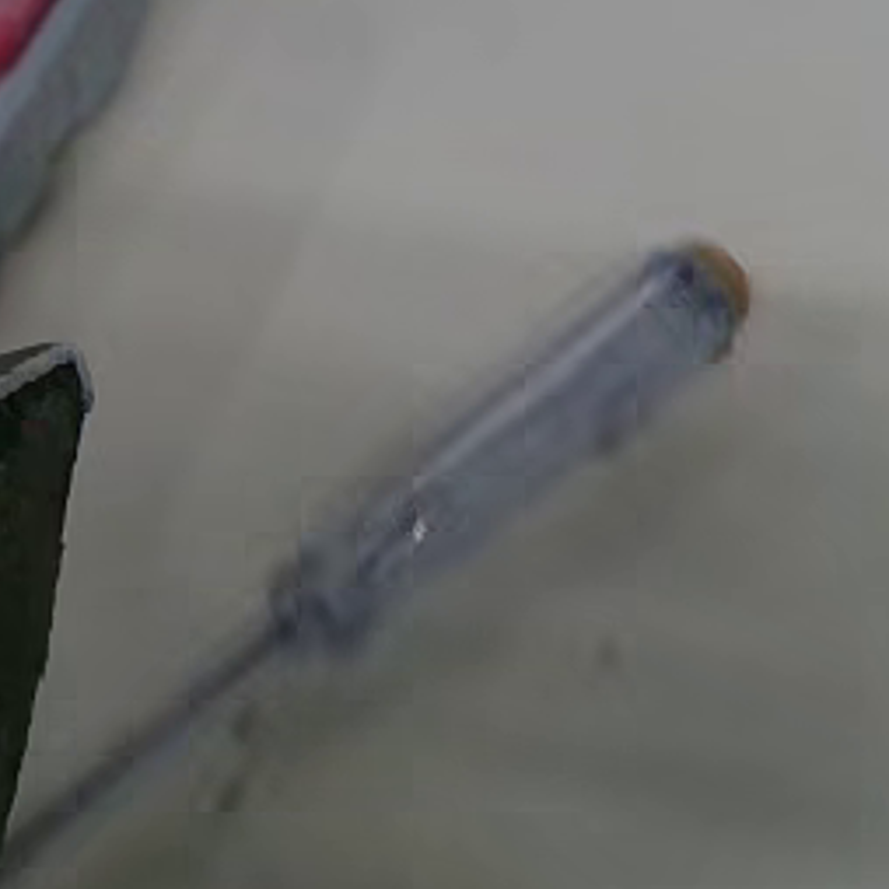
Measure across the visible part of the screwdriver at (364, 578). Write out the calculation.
True size ≈ 1.2 cm
Edges: (321, 526), (390, 610)
Apparent size = √((390 - 321)² + (610 - 526)²) = 109 px
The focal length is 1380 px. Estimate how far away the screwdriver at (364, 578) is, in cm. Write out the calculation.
Distance from the camera = focal length × true size / apparent size = 1380 × 1.2 / 109 = 15.2 cm
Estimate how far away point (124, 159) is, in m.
0.189
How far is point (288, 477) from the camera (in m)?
0.154
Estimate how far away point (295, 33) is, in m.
0.205
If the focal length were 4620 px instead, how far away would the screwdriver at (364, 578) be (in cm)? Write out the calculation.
Distance from the camera = focal length × true size / apparent size = 4620 × 1.2 / 109 = 50.9 cm
